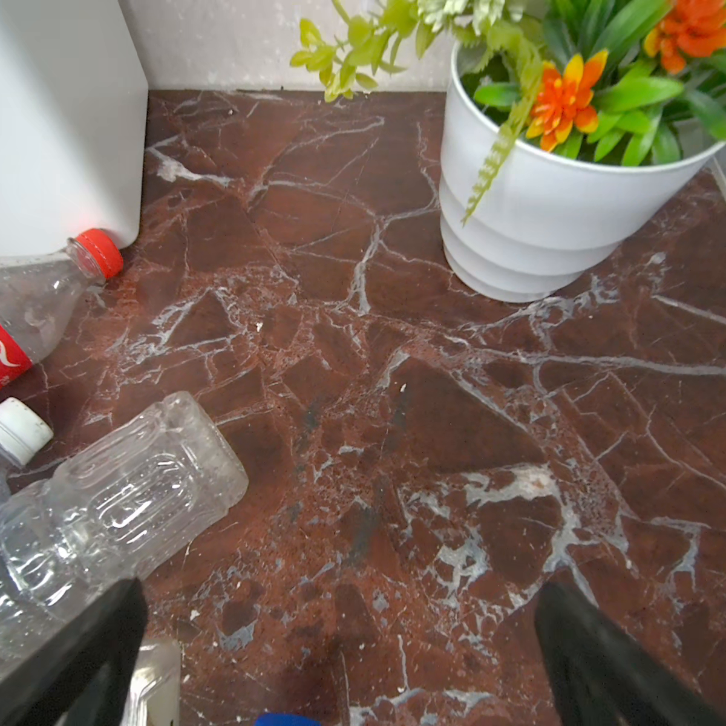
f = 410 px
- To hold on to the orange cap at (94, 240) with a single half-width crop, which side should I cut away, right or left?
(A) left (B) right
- (B)
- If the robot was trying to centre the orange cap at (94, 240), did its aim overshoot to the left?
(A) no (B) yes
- (A)
